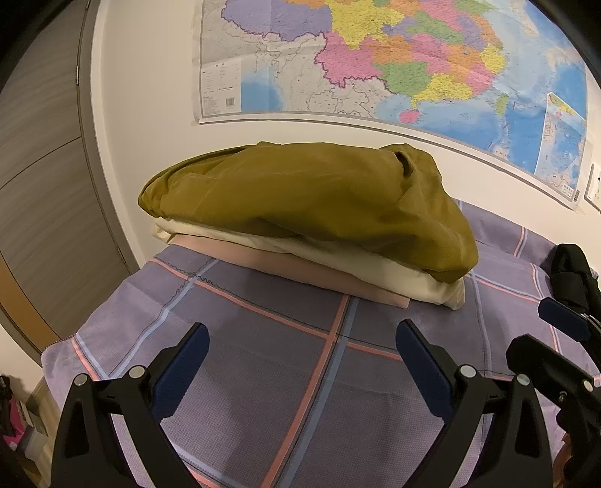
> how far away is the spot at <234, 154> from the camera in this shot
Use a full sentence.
The spot at <234, 154> has a depth from the camera of 347 millimetres.
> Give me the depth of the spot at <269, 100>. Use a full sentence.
The photo places the spot at <269, 100> at a depth of 413 millimetres.
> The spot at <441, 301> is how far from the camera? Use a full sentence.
In camera coordinates, the spot at <441, 301> has a depth of 193 millimetres.
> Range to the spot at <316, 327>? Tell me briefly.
The depth of the spot at <316, 327> is 188 millimetres.
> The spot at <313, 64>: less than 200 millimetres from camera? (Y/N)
N.
